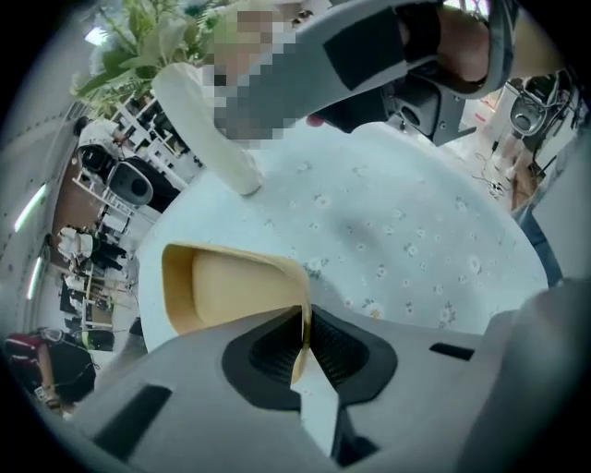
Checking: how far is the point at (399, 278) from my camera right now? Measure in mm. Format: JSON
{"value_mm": 213}
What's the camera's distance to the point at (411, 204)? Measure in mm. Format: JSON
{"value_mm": 250}
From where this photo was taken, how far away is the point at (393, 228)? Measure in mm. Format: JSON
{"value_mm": 243}
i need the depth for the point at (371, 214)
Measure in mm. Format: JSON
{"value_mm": 260}
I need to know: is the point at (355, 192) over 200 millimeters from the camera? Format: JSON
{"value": true}
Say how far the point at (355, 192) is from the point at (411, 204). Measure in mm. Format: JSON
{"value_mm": 126}
